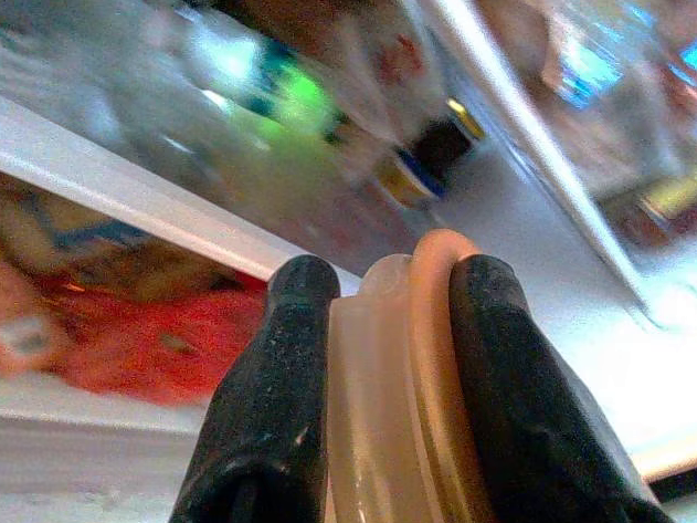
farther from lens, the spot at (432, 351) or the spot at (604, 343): the spot at (604, 343)
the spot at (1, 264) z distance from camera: 11.8 inches
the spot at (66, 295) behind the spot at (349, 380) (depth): 10.5 inches
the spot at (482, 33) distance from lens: 6.3 inches
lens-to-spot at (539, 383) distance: 2.4 inches
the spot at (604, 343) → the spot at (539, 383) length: 17.3 inches
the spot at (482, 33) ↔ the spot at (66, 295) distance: 13.3 inches
